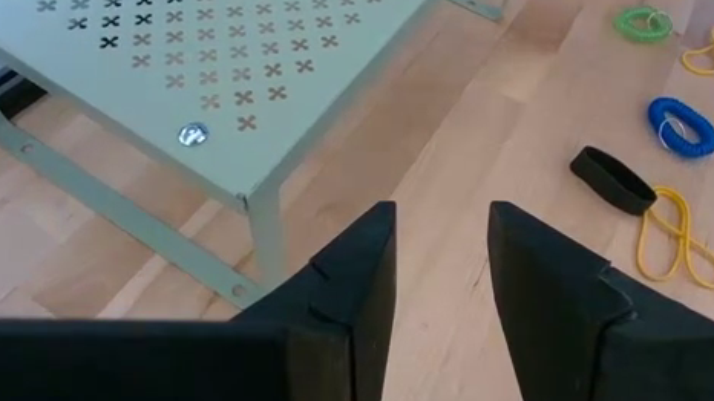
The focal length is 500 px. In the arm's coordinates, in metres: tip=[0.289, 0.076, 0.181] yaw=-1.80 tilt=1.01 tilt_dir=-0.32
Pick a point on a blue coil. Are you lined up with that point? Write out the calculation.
Blue coil: pixel (664, 107)
Spot straight below the gripper: (365, 392)
Error right in the image ≈ 0.231 m
Error up in the image ≈ 0.210 m
Image right, in the arm's axes = (cos(yaw), sin(yaw)) = (cos(-1.80), sin(-1.80)) = (-0.227, -0.974)
Image up, in the arm's axes = (-sin(yaw), cos(yaw)) = (0.974, -0.227)
Move = error right * image right + error up * image up = 0.231 * (-0.227, -0.974) + 0.210 * (0.974, -0.227) = (0.152, -0.273) m
New position = tip + move = (0.289, 0.076) + (0.152, -0.273) = (0.441, -0.197) m
Distance to move = sqrt(0.152^2 + (-0.273)^2) = 0.312 m
Lined up (within 0.02 m)? 0.312 >= 0.02, so no
